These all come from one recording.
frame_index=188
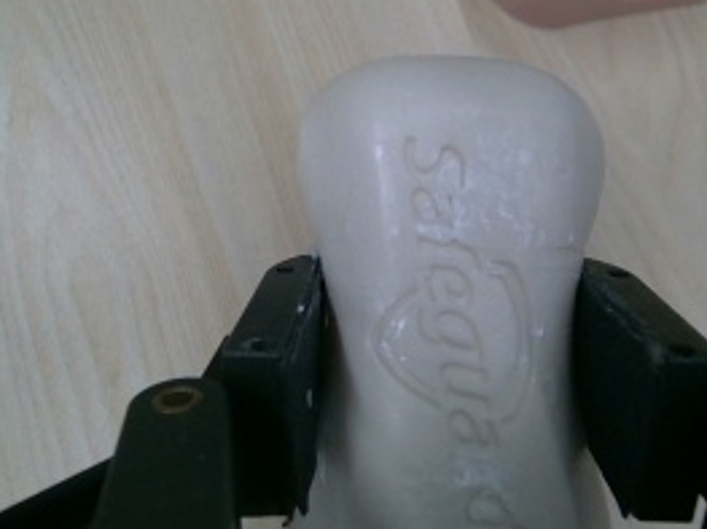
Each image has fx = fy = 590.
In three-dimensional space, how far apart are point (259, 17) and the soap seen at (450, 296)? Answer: 13.6 centimetres
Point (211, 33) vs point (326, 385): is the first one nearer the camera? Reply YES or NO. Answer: NO
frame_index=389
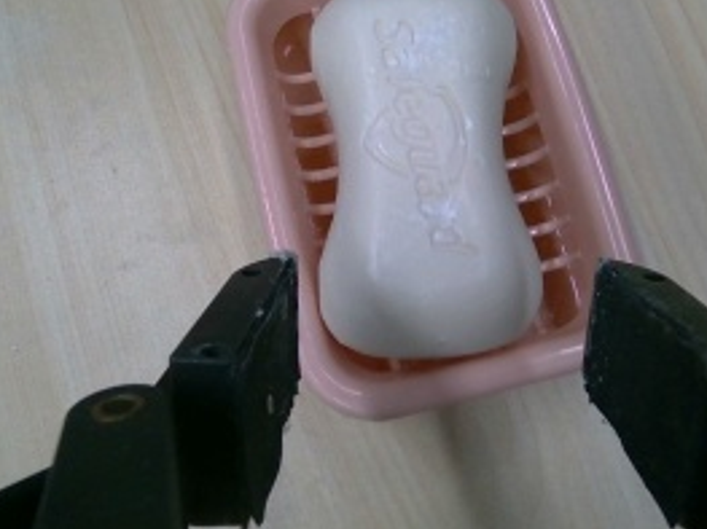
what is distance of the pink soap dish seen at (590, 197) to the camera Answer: 14.3 centimetres
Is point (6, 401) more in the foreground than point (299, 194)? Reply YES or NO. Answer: NO
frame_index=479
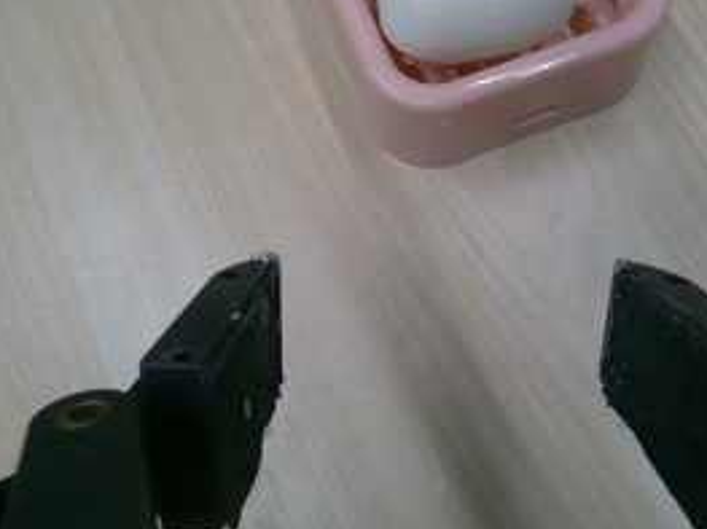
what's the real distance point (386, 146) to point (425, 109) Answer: 3.2 centimetres
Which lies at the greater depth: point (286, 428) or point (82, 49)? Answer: point (82, 49)
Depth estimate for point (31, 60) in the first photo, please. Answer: 16.8 centimetres
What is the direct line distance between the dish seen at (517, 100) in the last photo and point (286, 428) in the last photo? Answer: 10.9 centimetres
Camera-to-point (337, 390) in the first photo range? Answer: 7.7 centimetres
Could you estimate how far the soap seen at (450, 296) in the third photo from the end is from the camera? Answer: 7.0 centimetres
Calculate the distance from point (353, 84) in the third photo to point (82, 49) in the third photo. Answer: 9.7 centimetres
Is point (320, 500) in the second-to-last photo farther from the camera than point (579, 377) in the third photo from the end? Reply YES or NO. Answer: YES
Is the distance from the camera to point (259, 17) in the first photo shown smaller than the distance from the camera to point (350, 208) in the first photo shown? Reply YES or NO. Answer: NO
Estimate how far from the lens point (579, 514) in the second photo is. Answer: 15.8 centimetres
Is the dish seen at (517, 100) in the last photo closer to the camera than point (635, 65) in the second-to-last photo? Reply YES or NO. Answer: YES
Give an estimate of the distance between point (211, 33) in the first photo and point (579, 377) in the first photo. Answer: 14.5 centimetres
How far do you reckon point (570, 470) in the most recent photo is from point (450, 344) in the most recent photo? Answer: 4.6 centimetres
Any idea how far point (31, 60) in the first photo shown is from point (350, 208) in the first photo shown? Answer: 13.9 centimetres
